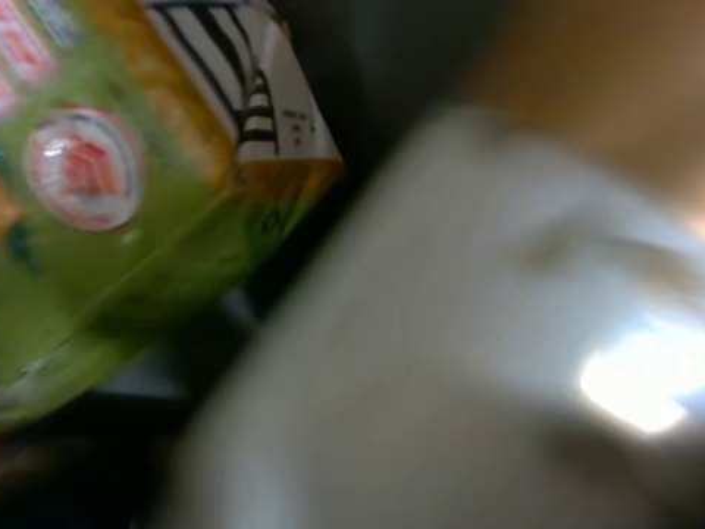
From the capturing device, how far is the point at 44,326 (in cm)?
6.9

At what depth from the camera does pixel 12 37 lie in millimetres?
61

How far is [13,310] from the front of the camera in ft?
0.221

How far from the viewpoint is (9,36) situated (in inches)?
2.41

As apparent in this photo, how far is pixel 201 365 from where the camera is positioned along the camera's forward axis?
128 mm

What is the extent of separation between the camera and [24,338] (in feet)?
0.225
